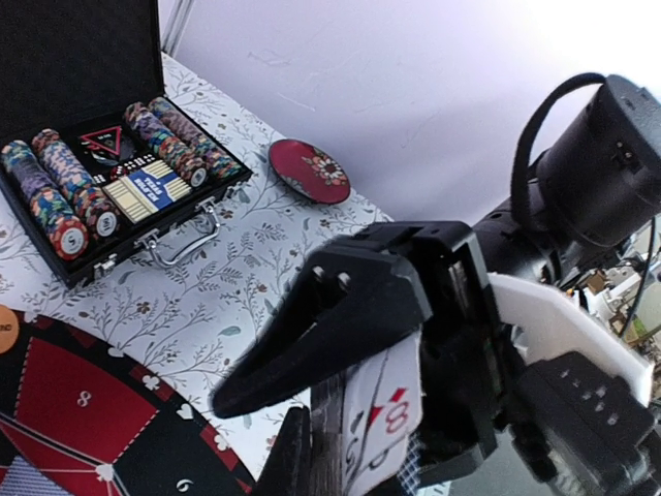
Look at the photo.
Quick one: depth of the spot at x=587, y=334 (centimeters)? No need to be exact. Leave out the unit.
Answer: 7
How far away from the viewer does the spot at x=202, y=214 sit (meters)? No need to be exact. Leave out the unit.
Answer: 0.42
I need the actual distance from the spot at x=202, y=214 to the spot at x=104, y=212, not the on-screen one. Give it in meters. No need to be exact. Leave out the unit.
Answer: 0.13
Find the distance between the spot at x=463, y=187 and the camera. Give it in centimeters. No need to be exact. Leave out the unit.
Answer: 65
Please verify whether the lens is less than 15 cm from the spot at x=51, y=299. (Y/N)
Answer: N
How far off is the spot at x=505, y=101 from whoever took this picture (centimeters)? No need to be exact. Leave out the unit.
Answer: 54
